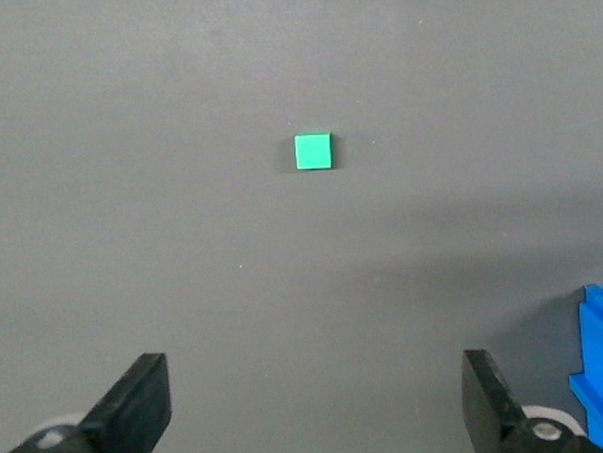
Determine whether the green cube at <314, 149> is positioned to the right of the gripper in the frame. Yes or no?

No.

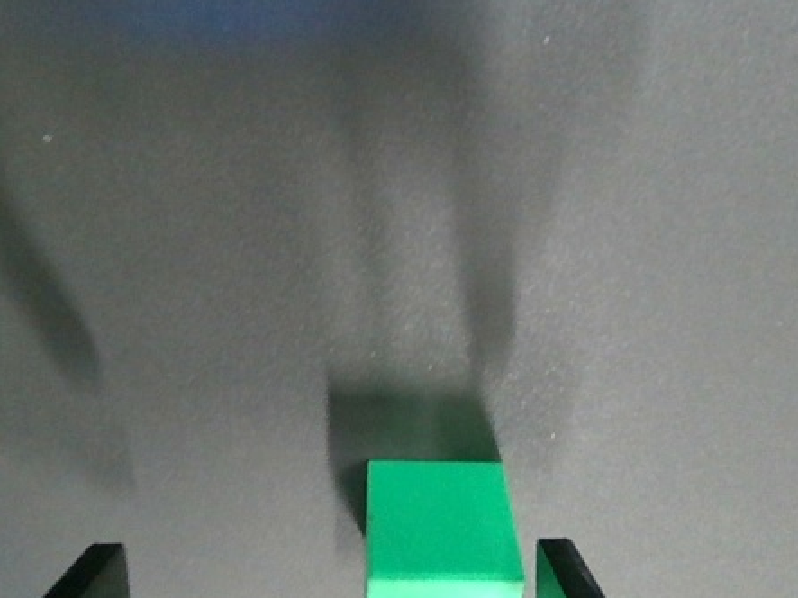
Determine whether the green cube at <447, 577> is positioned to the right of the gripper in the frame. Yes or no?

Yes.

